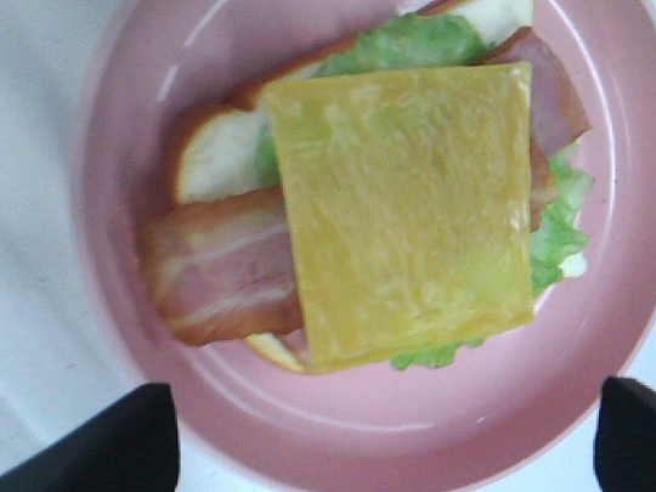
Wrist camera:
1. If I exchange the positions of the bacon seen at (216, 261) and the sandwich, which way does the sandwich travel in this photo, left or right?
left
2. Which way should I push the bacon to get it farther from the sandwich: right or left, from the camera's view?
left
